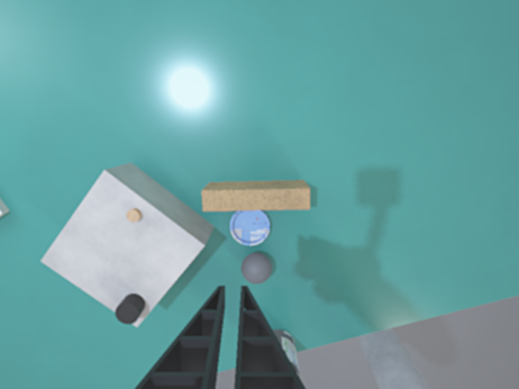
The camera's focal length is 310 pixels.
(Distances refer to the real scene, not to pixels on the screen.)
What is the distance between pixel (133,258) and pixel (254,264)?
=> About 15.1cm
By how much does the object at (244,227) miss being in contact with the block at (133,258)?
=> About 2.4cm
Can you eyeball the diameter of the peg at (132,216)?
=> About 1.5cm
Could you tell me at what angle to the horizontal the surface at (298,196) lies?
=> About 0°
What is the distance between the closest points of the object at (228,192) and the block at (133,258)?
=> About 2.7cm
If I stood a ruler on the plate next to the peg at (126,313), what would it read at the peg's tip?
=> About 2.2cm
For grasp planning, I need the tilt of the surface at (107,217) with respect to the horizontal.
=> About 0°
